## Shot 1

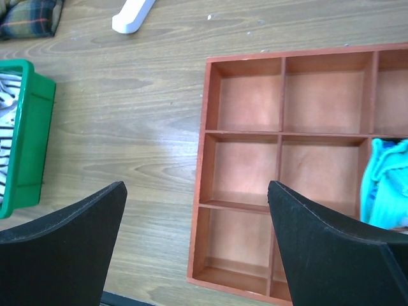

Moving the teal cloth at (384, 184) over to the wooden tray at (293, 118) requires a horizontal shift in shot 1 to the left.
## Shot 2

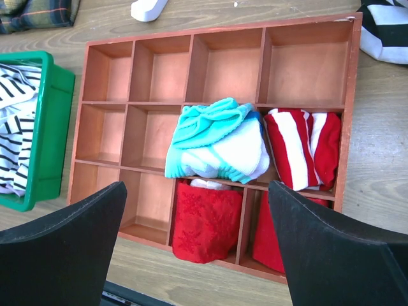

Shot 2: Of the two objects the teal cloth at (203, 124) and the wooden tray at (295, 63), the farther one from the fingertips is the wooden tray.
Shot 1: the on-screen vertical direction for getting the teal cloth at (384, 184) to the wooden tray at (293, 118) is up
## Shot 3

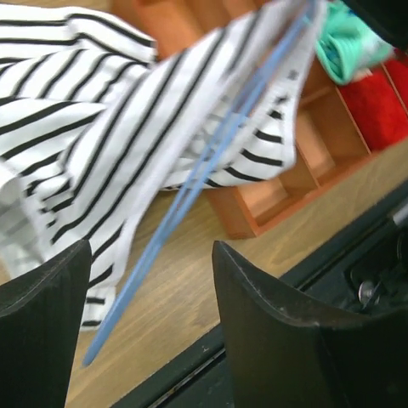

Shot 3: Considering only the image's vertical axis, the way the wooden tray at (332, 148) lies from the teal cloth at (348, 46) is down.
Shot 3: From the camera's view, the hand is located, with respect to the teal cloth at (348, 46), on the left.
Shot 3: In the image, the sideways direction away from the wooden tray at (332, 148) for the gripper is left.
